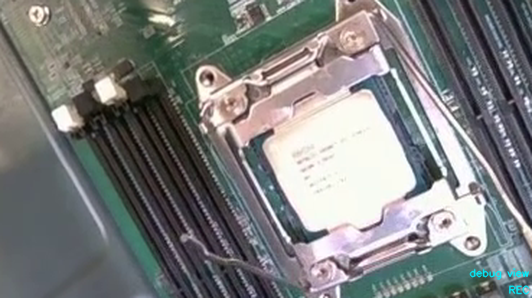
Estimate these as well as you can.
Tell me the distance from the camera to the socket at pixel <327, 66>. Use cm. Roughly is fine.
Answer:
19cm
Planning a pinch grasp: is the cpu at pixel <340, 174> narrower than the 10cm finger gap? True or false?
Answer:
true
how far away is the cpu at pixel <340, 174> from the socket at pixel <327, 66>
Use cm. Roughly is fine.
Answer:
4cm
